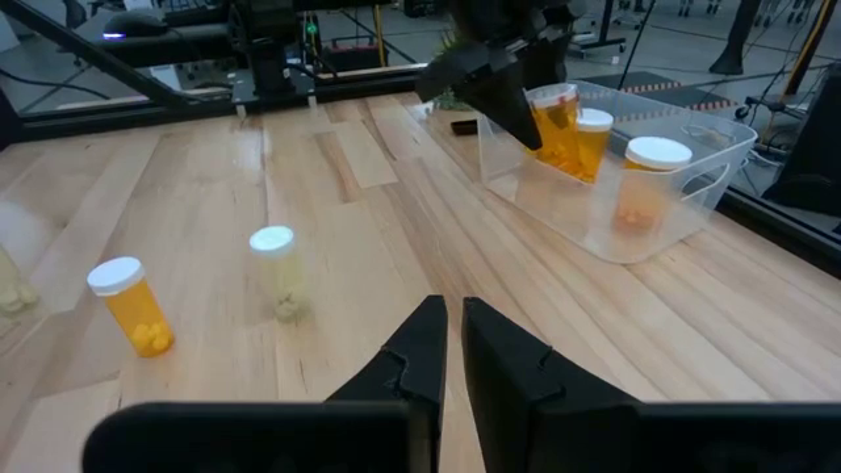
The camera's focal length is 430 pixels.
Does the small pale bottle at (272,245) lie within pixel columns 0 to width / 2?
yes
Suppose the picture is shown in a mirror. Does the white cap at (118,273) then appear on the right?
yes
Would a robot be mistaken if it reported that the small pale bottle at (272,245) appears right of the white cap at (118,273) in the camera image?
no
